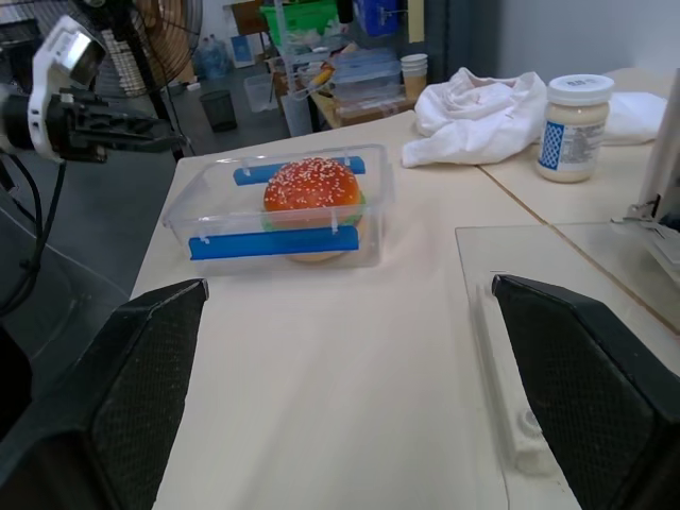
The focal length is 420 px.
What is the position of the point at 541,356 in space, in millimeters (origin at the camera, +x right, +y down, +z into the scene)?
(40, 21, 81)

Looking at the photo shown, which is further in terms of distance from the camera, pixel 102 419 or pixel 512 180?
pixel 512 180

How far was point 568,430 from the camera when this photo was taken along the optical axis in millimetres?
72

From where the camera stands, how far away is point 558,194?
42.3 centimetres

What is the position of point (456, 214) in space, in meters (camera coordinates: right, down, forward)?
(0.123, -0.037, 0.424)

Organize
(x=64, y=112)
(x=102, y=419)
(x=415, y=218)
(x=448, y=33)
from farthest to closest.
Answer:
(x=448, y=33) > (x=415, y=218) > (x=64, y=112) > (x=102, y=419)

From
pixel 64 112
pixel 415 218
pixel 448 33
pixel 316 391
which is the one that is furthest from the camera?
pixel 448 33

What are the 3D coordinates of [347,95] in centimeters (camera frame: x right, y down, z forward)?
(4.0, -43.6, 118.1)

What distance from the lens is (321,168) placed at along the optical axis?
0.375 metres

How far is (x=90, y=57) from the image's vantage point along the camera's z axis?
1.153 ft

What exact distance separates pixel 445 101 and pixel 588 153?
0.191m

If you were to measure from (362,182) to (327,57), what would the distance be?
49.25 inches

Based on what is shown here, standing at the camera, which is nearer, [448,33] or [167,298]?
[167,298]

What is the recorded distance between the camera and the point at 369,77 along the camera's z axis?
3.759 ft

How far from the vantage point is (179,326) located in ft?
0.270

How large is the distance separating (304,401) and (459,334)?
0.116 meters

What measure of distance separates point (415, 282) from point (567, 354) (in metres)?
0.277

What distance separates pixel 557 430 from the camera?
7.6cm

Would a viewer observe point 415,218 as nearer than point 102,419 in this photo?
No

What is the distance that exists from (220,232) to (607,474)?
0.326 metres

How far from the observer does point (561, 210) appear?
399 mm

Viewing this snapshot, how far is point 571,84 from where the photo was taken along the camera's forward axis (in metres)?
0.413

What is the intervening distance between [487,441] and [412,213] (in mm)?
252
